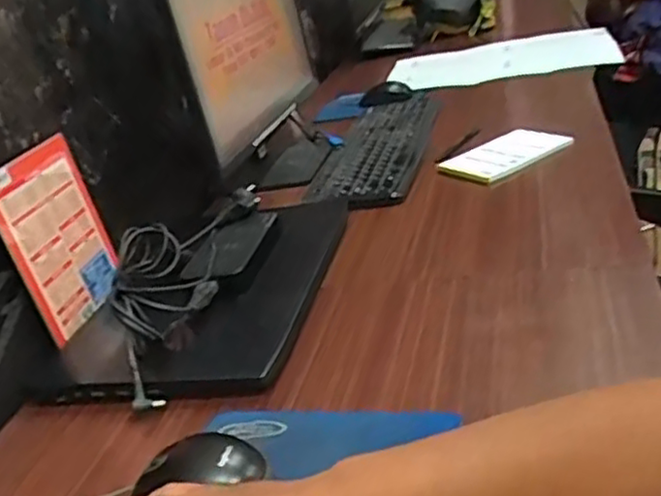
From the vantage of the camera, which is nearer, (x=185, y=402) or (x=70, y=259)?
(x=185, y=402)

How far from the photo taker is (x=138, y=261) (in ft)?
2.66

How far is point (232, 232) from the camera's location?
84.6 centimetres

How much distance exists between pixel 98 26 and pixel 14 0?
14.5 centimetres

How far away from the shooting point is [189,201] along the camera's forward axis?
100.5 centimetres

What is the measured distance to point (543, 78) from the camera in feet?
4.49

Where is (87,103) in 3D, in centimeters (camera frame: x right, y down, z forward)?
(-30.4, -18.1, 87.4)

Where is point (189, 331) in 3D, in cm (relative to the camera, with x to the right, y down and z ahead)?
(-14.1, 8.4, 69.7)

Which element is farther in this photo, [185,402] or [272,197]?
[272,197]

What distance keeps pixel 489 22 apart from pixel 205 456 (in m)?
1.84

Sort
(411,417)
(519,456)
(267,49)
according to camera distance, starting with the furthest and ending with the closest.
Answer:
1. (267,49)
2. (411,417)
3. (519,456)

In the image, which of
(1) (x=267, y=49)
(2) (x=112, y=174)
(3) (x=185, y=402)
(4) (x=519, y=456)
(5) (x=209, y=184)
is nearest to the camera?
(4) (x=519, y=456)

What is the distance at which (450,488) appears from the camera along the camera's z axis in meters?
0.39

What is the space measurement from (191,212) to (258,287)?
0.23m

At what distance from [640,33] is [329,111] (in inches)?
40.22

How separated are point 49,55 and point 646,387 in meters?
0.72

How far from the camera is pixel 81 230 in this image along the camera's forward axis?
0.81 m

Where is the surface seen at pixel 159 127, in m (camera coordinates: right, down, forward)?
(-0.239, -0.169, 0.978)

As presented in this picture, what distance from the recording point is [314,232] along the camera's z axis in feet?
2.95

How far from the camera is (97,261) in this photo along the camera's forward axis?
2.714 feet

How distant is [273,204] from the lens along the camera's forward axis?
99.5 centimetres

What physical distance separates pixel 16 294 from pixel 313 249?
35.2 centimetres
